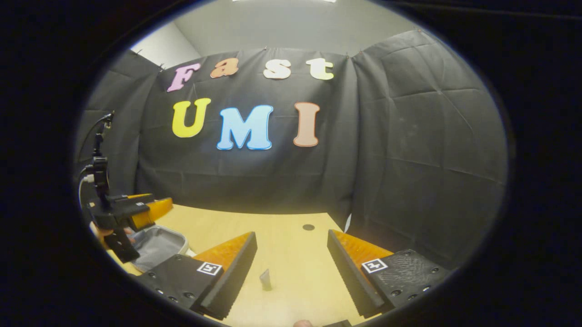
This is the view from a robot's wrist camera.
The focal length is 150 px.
Depth estimate for the point at <243, 188>, please. [millimetres] Tell me briefly. About 804 mm from the camera.
Give an estimate of the distance between the point at <338, 117> and the point at <220, 175>. [millimetres] Tell me briefly. Close to 823 mm.
i need the depth for the point at <338, 117>
[millimetres] Answer in a sentence. Its depth is about 823 mm.
Between the point at <243, 188> and the point at <291, 113>, how far is it in millimetres? Tell me briefly. About 571 mm apart.
